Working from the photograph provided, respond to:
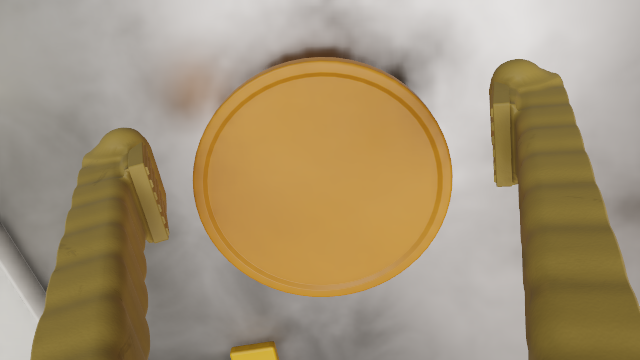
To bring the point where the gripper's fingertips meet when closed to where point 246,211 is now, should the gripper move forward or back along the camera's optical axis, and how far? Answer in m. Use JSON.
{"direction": "forward", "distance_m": 0.031}

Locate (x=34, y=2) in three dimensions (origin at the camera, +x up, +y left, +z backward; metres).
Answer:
(0.088, 0.142, -0.269)

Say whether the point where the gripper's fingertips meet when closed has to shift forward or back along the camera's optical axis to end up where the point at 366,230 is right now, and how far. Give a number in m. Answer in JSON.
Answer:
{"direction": "forward", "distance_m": 0.036}

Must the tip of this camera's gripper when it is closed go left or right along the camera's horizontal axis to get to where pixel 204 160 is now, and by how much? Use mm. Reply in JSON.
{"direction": "left", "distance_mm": 54}

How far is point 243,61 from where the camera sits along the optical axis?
0.282 metres

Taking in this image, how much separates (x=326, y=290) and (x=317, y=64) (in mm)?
118

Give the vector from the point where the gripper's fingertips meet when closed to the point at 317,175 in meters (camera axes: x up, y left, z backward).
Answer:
(-0.016, 0.002, -0.024)

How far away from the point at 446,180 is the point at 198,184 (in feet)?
0.386

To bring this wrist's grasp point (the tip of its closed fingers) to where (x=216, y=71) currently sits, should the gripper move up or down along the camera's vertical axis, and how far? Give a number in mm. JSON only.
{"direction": "up", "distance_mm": 39}

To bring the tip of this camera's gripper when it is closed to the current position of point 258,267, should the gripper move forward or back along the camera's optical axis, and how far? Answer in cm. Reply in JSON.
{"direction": "forward", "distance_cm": 4.5}

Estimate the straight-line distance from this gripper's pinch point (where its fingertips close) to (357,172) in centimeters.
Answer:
3.2

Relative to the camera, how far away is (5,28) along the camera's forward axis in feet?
0.900

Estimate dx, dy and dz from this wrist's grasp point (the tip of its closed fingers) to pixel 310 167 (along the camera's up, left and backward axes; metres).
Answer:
(-0.012, 0.005, -0.022)

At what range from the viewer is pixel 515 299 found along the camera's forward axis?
0.347 metres

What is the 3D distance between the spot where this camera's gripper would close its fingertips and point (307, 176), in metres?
0.030

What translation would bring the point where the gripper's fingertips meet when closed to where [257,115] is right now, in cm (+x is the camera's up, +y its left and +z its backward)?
(1.1, 2.9, -1.1)

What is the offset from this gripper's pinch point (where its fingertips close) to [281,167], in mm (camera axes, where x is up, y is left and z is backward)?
(-12, 19, -22)

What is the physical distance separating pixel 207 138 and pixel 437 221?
4.63 inches

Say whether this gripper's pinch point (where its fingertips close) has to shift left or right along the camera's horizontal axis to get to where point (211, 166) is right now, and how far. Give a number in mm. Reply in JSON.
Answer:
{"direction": "left", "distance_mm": 52}

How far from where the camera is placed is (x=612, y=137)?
302 mm
